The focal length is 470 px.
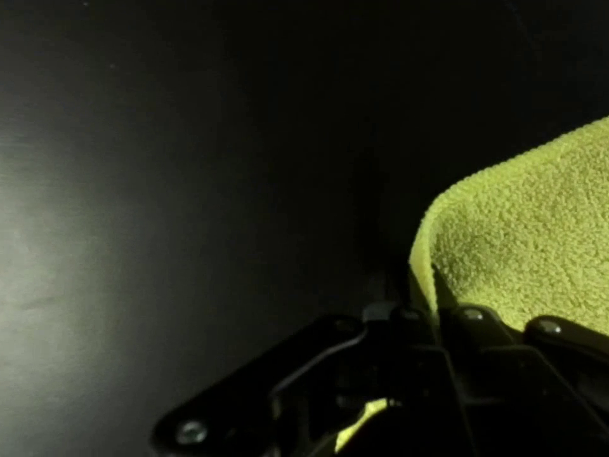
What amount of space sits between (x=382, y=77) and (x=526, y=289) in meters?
0.09

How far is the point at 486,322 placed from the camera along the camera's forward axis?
4.78 inches

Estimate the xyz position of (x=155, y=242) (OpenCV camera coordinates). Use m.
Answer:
(-0.051, 0.005, 0.162)

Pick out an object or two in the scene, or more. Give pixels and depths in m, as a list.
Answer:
- towel (608,254): 0.167 m

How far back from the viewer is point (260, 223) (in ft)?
0.53

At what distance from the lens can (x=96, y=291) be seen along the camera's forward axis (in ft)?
0.55

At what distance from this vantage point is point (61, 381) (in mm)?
175

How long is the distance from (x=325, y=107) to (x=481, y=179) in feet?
0.20

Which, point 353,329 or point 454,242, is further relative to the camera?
point 454,242

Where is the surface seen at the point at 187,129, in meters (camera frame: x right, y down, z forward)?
(-0.037, -0.032, 0.152)

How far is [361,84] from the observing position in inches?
5.95

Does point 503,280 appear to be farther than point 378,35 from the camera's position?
Yes

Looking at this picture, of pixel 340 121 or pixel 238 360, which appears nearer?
pixel 340 121

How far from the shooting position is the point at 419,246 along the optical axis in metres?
0.16

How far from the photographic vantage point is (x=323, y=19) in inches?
5.71

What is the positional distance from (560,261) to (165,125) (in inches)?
5.75

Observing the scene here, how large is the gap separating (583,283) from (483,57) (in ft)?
0.30

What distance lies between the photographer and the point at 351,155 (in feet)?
0.52
